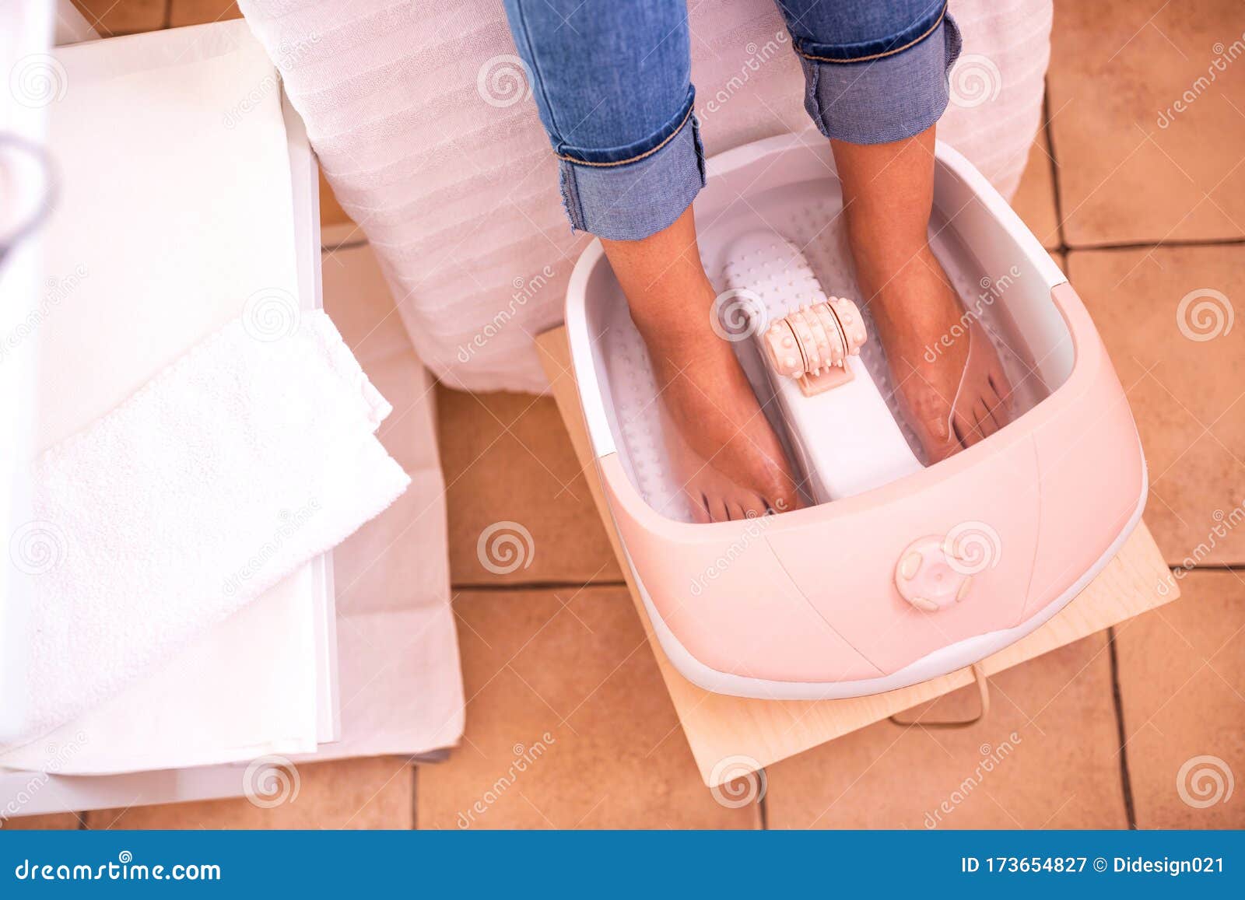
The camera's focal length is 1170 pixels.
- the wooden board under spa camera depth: 985 mm
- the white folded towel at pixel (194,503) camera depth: 776 mm
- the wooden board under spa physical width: 411 mm
